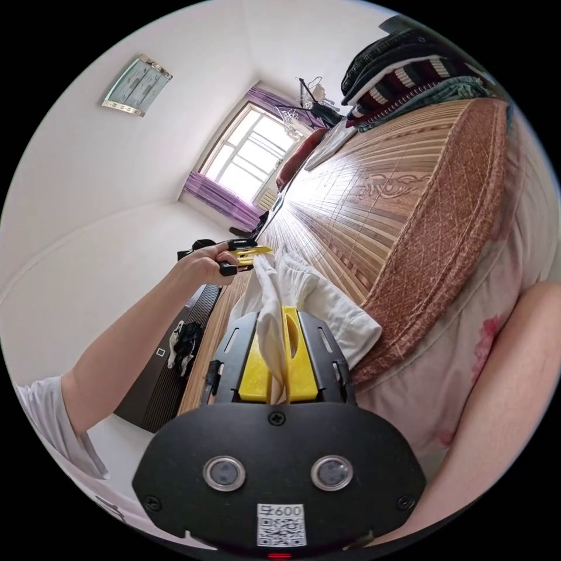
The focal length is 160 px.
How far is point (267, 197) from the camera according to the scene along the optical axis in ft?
13.116

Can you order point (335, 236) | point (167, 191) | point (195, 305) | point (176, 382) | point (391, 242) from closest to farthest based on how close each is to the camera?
point (391, 242)
point (335, 236)
point (176, 382)
point (195, 305)
point (167, 191)

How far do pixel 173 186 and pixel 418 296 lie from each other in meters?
4.855

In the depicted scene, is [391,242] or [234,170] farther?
[234,170]

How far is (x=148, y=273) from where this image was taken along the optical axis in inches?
79.47

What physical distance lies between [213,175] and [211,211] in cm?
102.4

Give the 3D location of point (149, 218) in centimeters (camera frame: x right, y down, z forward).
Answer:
(-279.8, -147.5, 263.9)

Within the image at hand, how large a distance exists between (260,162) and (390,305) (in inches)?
185.11

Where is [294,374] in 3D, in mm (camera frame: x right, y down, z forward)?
(6, 38, 68)

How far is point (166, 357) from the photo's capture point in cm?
140.6

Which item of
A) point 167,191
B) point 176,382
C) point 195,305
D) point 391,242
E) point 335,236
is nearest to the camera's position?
point 391,242

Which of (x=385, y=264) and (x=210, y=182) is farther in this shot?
(x=210, y=182)

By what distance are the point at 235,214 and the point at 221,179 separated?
1066 mm

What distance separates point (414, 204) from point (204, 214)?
491.5 centimetres

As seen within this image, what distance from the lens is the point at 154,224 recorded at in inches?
105.03

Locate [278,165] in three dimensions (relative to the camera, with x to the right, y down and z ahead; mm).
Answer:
(-84, -3124, 3530)

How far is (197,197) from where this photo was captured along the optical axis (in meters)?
3.700

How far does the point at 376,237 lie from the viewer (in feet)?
0.571

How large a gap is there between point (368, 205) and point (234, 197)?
14.398ft

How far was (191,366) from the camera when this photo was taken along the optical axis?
48.23 inches

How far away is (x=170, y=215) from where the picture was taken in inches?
124.47

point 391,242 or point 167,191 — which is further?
point 167,191

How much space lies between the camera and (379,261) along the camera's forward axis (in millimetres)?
161
